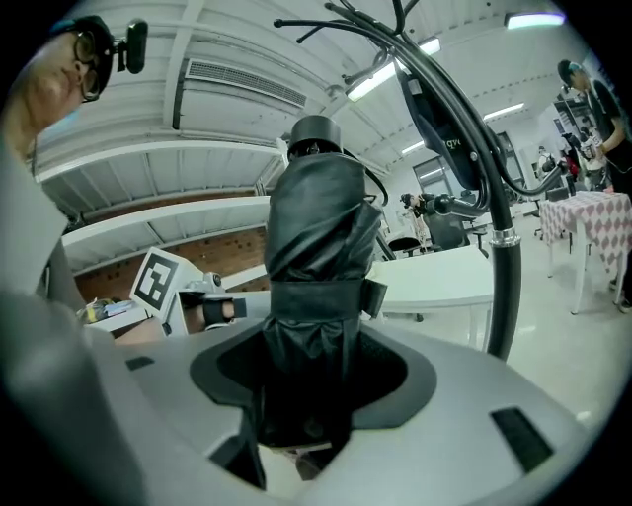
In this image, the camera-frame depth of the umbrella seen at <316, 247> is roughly 8.5 cm.
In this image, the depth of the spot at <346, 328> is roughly 8.0 cm.
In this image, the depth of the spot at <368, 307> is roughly 9.5 cm.
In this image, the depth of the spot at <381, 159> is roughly 375.5 cm.
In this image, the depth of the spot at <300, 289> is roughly 8.2 cm.
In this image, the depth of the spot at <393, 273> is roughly 78.3 cm.
